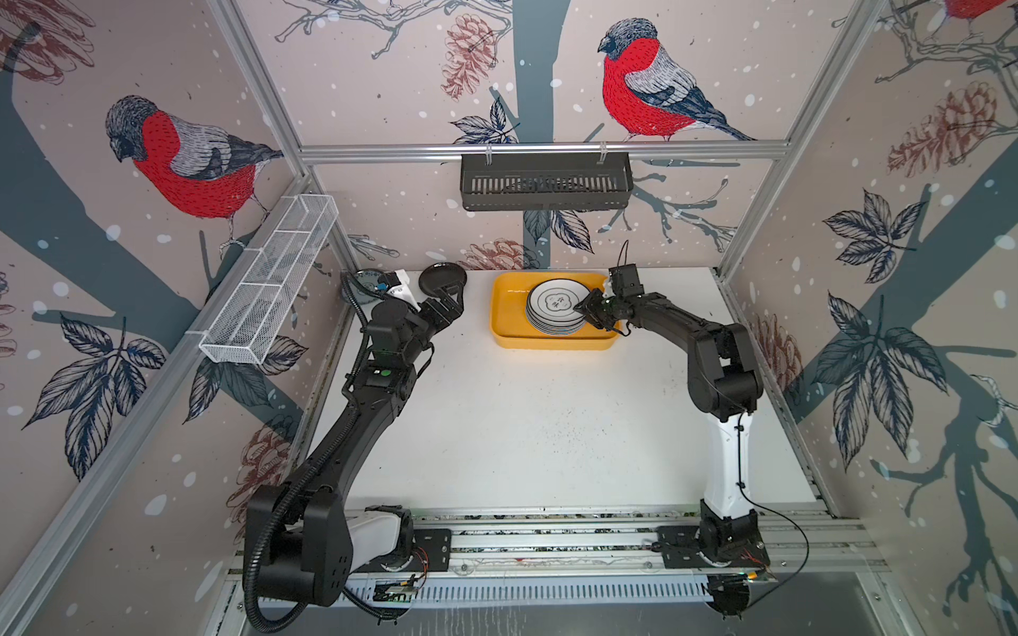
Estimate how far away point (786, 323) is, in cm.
98.0
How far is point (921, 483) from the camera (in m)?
0.65
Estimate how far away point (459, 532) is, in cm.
77.7
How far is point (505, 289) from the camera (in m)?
1.14
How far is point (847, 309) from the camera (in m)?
0.78
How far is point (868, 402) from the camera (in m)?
0.74
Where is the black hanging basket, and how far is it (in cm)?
(519, 182), 107.6 cm
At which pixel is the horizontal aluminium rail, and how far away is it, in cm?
(462, 148), 95.6 cm
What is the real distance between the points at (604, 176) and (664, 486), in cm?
72.7
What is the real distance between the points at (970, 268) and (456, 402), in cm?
94.8
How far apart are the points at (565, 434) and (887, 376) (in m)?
0.62
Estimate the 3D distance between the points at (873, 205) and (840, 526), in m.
0.63
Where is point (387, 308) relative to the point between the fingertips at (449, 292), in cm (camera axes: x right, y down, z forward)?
-6.4, 3.2, -18.8
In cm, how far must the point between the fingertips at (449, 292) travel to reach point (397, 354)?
22.4
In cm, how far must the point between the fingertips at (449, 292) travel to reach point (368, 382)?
27.0
